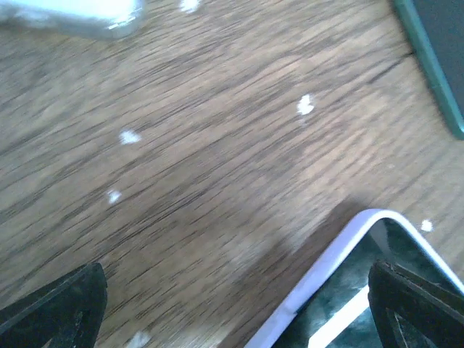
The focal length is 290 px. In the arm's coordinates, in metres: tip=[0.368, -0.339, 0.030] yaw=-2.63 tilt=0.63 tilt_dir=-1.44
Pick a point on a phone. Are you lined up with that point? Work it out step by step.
Phone: pixel (109, 19)
Spot straight below the gripper: (225, 270)
Offset right in the picture ≈ -0.047 m
Offset up in the picture ≈ 0.093 m
Picture right, in the arm's axes = (cos(yaw), sin(yaw)) = (cos(-2.63), sin(-2.63)) = (-0.872, -0.490)
Picture up, in the arm's axes = (-sin(yaw), cos(yaw)) = (0.490, -0.872)
Move = offset right · picture right + offset up · picture up = -0.047 · (-0.872, -0.490) + 0.093 · (0.490, -0.872) = (0.087, -0.058) m
Goal = tip + move = (0.368, -0.339) + (0.087, -0.058) = (0.455, -0.397) m
Length of the move = √(0.087² + (-0.058)²) = 0.105 m
Lined up (within 0.02 m)? 0.105 ≥ 0.02, so no
